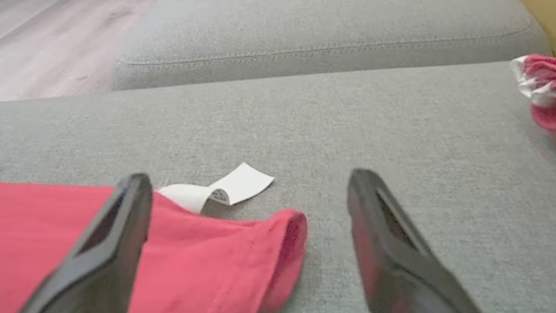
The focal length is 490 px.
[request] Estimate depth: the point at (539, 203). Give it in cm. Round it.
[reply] Approximately 24 cm.
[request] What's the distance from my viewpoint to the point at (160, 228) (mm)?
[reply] Its depth is about 218 mm.
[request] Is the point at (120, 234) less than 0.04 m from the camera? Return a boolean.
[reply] False
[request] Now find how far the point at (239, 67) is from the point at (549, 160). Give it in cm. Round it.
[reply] roughly 37 cm
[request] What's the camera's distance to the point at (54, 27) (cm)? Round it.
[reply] Roughly 195 cm.
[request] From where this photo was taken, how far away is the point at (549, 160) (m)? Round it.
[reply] Close to 0.27 m.
